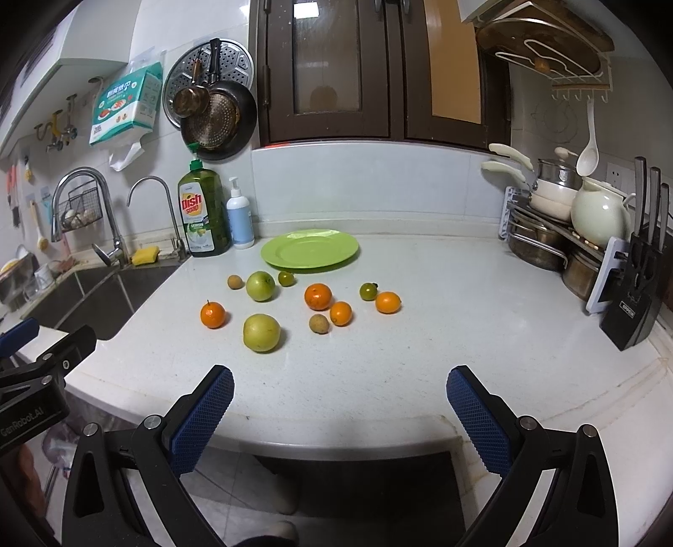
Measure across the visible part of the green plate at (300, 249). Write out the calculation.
True size ≈ 22.1 cm
Edges: (260, 252), (358, 245)
Size in the image = √((358 − 260)² + (252 − 245)²) = 98 px
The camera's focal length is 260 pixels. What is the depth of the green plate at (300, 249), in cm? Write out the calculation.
Depth = focal length × true size ÷ size in the image = 260 × 22.1 ÷ 98 = 58.6 cm
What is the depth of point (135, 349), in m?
0.316
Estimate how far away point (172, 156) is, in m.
0.572
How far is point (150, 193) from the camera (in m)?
0.626
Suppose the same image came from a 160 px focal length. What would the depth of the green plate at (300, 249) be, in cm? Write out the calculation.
Depth = focal length × true size ÷ size in the image = 160 × 22.1 ÷ 98 = 36.1 cm
